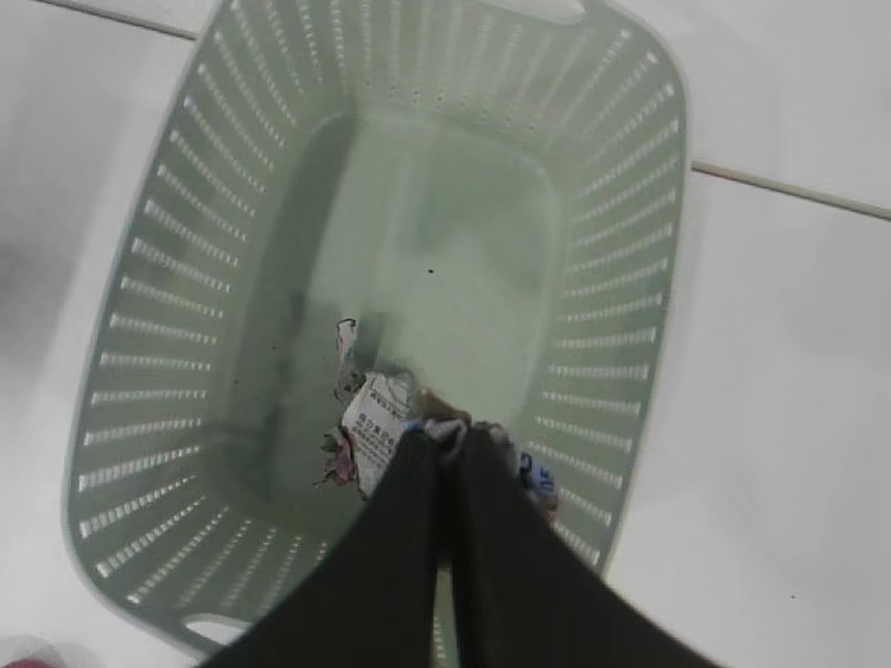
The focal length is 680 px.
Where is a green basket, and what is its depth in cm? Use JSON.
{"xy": [183, 308], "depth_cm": 23.8}
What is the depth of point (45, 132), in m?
0.287
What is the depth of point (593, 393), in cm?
24.0
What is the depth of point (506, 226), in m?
0.297
